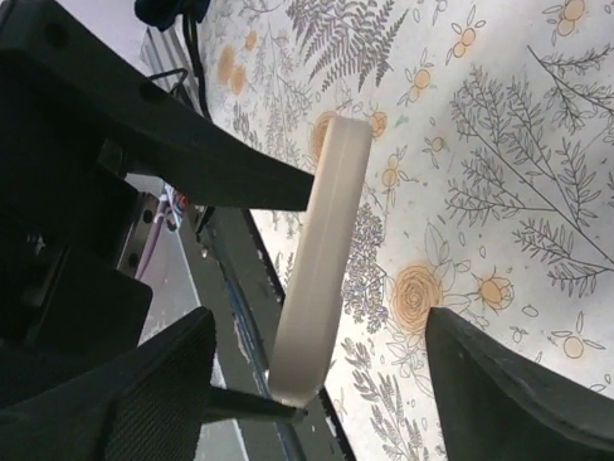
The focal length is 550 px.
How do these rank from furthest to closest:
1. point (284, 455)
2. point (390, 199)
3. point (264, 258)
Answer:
point (264, 258), point (284, 455), point (390, 199)

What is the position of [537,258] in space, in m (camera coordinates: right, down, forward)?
(0.107, 0.013, 0.247)

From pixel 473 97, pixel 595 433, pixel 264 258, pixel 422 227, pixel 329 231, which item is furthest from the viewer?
pixel 264 258

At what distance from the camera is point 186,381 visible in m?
0.114

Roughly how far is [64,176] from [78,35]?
4.3cm

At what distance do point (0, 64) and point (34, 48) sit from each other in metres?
0.014

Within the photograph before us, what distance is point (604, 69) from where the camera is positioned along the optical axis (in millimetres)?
228

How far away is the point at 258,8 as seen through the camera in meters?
0.510

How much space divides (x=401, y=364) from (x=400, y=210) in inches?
3.58

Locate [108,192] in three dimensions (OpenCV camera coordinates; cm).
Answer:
(-6.7, -1.3, 18.7)

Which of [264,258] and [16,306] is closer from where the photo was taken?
[16,306]

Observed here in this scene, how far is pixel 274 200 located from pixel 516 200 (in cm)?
12.5

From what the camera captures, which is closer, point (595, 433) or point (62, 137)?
point (595, 433)

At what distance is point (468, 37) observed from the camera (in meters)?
0.293

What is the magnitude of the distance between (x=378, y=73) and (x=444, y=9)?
61 millimetres

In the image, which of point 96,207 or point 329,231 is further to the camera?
point 96,207

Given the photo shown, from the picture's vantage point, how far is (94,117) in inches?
6.87

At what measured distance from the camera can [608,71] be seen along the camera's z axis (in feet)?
0.742

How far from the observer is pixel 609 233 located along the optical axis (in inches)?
8.65

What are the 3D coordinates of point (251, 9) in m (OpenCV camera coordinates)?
(-0.052, -0.209, 0.523)

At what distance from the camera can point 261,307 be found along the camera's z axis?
1.511 feet

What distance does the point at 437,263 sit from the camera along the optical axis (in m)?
0.299
